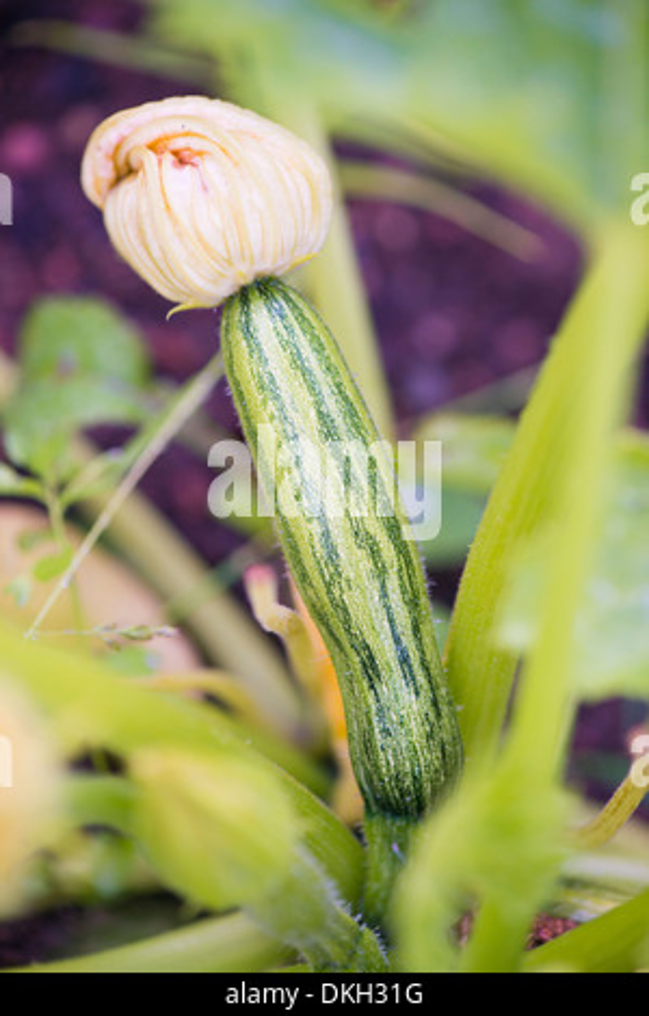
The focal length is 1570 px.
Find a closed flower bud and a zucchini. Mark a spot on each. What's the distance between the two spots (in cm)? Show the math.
Closed flower bud: at (206, 195), depth ~ 35.4 cm
Zucchini: at (347, 547), depth ~ 38.2 cm
Offset across the image ~ 8.6 cm
Depth offset = 38.2 - 35.4 = 2.8 cm
Distance = sqrt(offset across the image**2 + depth offset**2) = sqrt(8.6**2 + 2.8**2) = 9.0 cm
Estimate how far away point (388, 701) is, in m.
0.389
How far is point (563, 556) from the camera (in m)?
0.287
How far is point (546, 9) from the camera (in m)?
0.308
